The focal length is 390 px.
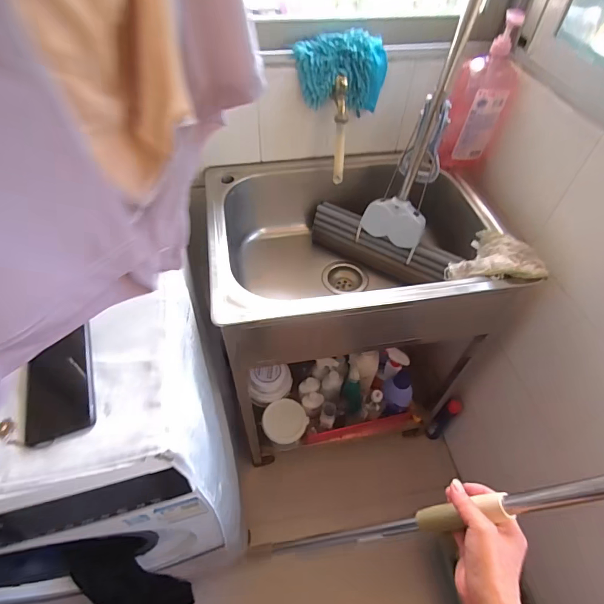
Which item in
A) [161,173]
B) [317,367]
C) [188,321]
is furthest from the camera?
[317,367]

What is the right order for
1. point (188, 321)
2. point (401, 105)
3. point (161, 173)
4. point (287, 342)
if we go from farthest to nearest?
point (287, 342)
point (401, 105)
point (188, 321)
point (161, 173)

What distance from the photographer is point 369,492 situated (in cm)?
129.3

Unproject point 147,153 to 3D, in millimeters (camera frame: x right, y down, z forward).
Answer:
(-91, -87, 227)

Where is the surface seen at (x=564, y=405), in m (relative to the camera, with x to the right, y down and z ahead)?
(0.513, 0.202, 0.758)

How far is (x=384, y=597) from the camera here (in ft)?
3.398

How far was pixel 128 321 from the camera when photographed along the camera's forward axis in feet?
1.810

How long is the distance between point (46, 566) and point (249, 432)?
0.494m

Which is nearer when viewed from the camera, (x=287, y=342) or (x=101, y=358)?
(x=101, y=358)

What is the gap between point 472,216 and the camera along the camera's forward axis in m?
0.813

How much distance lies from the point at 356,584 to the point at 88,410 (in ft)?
3.187

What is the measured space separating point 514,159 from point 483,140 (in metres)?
0.079

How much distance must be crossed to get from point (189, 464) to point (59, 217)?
0.382 m

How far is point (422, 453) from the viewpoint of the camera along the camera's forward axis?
126.8cm

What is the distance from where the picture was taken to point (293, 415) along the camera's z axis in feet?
3.552

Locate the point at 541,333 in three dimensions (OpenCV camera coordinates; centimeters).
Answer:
(49.0, 6.4, 79.1)

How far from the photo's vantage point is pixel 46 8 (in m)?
0.159

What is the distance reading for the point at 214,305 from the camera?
0.631m

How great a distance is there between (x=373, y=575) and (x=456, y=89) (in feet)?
3.997

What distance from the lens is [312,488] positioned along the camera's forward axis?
1.263 m

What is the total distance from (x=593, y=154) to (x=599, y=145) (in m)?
0.016

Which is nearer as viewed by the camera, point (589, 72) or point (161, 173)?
point (161, 173)

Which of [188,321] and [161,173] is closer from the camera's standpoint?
[161,173]
